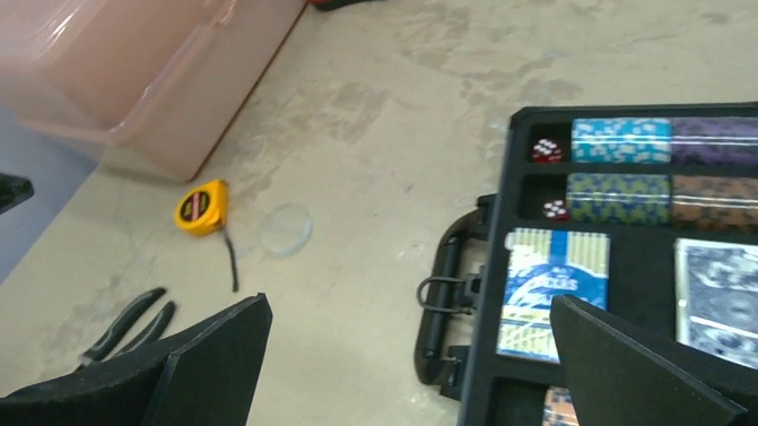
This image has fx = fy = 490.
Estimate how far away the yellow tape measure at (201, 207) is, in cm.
56.8
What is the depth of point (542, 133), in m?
0.421
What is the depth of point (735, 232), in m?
0.318
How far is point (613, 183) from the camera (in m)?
0.346
